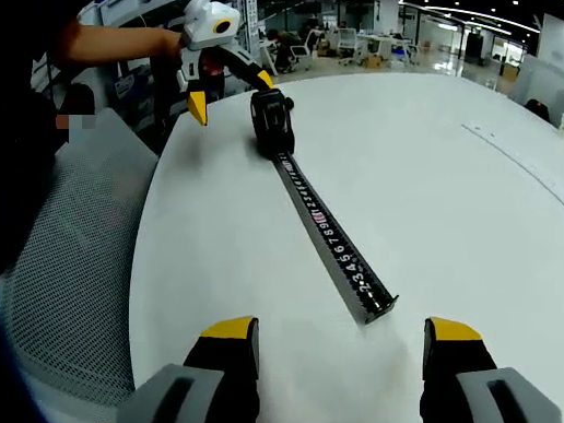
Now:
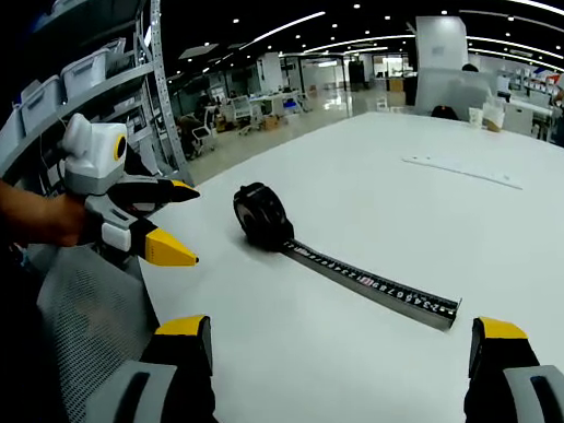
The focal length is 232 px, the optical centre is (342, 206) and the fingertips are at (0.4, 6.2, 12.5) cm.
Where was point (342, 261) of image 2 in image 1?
[314, 189]
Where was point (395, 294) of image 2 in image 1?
[334, 246]
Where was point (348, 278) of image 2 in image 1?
[305, 206]
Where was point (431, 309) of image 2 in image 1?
[357, 287]
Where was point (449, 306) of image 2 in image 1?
[380, 296]
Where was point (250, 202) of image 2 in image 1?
[258, 102]
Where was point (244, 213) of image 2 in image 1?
[254, 113]
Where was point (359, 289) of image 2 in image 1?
[306, 221]
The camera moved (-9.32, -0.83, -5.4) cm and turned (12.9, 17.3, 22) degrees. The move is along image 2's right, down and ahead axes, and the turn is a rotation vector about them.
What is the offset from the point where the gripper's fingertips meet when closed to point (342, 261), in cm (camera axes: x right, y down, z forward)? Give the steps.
Same point in image 1: (314, 189)
Lens distortion: small
Corrected for the turn = (314, 189) rotated by (-12.9, -17.3, -22) degrees = (244, 269)
Shift in x = 244 − 342 = -98 px
Pixels from centre = 244 − 342 = -98 px
Depth = (focal length × move right − pixels from centre × move ahead) ÷ shift = (232 × (-9.32) − (-98) × (-5.4)) ÷ (-98) = (-2162.24 − 529.2) ÷ (-98) = -2691.44 ÷ (-98) = 27.5 cm
Right of the camera ≈ 0.0 cm
Down from the camera ≈ 6.7 cm
Offset = (right, down, depth) − fingertips = (0.0, 6.7, 27.5) − (0.4, 6.2, 12.5) = (-0.4, 0.5, 15.0) cm
Between the fingers? no
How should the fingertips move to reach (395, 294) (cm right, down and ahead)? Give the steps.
Same point in image 1: (334, 246)
Lens distortion: small
Corrected for the turn = (334, 246) rotated by (-12.9, -17.3, -22) degrees = (288, 320)
Shift in x = 288 − 395 = -107 px
Pixels from centre = 288 − 342 = -54 px
Depth = (focal length × move right − pixels from centre × move ahead) ÷ shift = (232 × (-9.32) − (-54) × (-5.4)) ÷ (-107) = (-2162.24 − 291.6) ÷ (-107) = -2453.84 ÷ (-107) = 22.9 cm
Right of the camera ≈ 5.6 cm
Down from the camera ≈ 9.4 cm
Offset = (right, down, depth) − fingertips = (5.6, 9.4, 22.9) − (0.4, 6.2, 12.5) = (5.2, 3.2, 10.4) cm
Between the fingers? no
